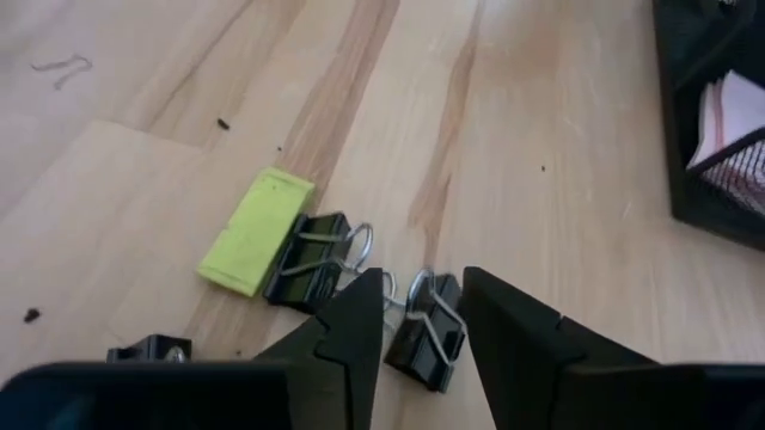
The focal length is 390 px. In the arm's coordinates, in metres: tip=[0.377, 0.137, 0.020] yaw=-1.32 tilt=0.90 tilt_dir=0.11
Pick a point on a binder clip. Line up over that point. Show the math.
Binder clip: at (426, 332)
Spot straight below the gripper: (402, 311)
Offset right in the picture ≈ 0.007 m
Offset up in the picture ≈ -0.007 m
Picture right, in the arm's axes = (cos(yaw), sin(yaw)) = (cos(-1.32), sin(-1.32)) = (0.248, -0.969)
Picture up, in the arm's axes = (-sin(yaw), cos(yaw)) = (0.969, 0.248)
Move = offset right × picture right + offset up × picture up = 0.007 × (0.248, -0.969) + (-0.007) × (0.969, 0.248) = (-0.005, -0.009) m
Goal = tip + move = (0.377, 0.137) + (-0.005, -0.009) = (0.372, 0.128) m
Length of the move = √((-0.005)² + (-0.009)²) = 0.010 m
Lined up before moving (within 0.02 m)? 0.010 < 0.02, so yes
